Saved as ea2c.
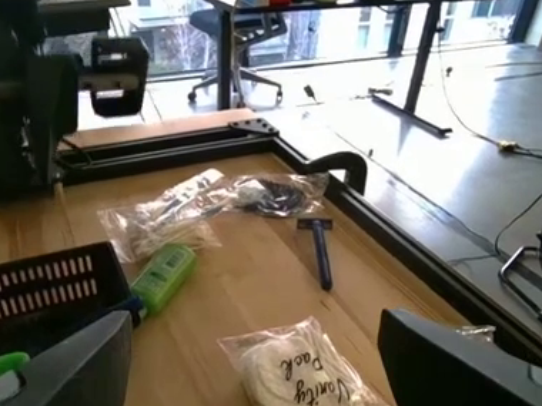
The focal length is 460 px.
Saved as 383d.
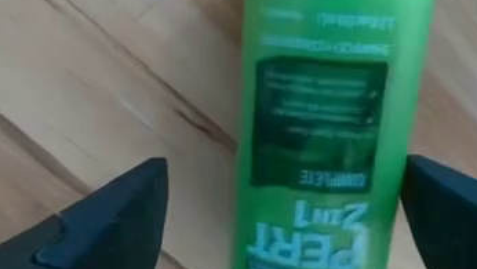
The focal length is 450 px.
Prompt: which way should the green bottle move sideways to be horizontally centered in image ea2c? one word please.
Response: right

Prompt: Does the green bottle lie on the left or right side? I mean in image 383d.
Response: right

